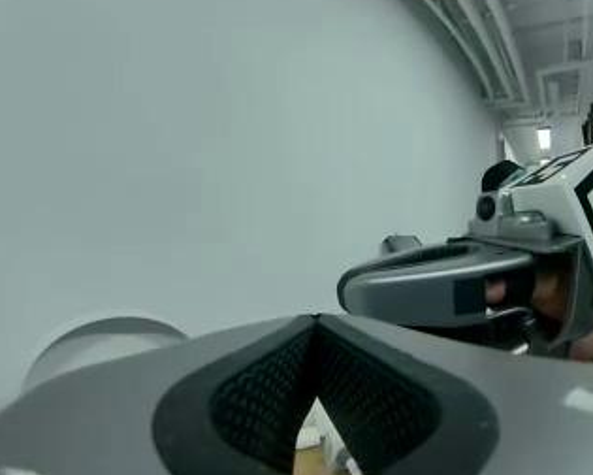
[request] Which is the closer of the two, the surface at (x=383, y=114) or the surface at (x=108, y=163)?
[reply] the surface at (x=108, y=163)
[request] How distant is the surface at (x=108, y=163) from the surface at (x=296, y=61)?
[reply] 0.640 metres
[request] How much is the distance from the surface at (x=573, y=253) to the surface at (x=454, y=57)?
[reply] 2.304 metres
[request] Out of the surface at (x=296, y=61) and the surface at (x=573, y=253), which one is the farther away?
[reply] the surface at (x=296, y=61)
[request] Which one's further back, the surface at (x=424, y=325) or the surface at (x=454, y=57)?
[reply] the surface at (x=454, y=57)
